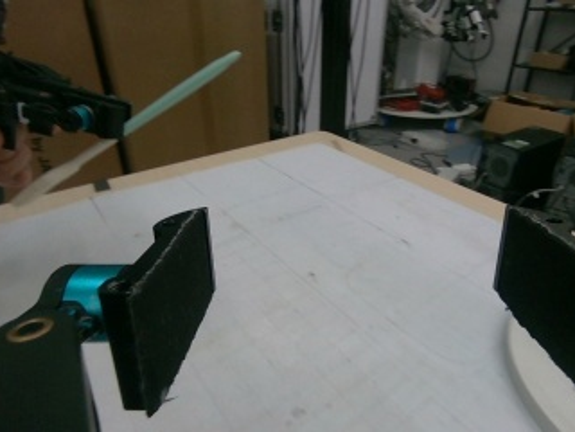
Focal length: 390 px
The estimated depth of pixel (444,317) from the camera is 0.32 m.
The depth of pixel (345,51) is 1.42 m.
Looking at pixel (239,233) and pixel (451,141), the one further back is pixel (451,141).
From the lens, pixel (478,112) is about 2.90 m away.
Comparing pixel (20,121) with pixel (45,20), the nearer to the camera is pixel (20,121).
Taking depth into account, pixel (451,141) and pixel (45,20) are 2.33 m apart.
